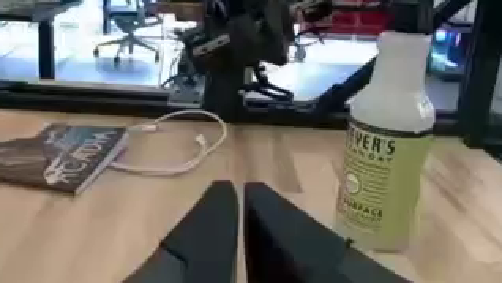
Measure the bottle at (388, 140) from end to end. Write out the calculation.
True span: about 18.4 cm
Edges: (373, 248), (404, 32)
Span in the image = sqrt((404 - 373)^2 + (248 - 32)^2) = 218 px
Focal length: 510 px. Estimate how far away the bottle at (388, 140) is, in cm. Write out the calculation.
Distance from the camera = focal length * true span / span in the image = 510 * 18.4 / 218 = 43.0 cm
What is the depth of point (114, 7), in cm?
438.6
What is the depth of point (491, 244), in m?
0.46
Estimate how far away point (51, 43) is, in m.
2.69
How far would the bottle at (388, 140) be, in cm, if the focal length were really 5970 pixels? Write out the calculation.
Distance from the camera = focal length * true span / span in the image = 5970 * 18.4 / 218 = 503.9 cm
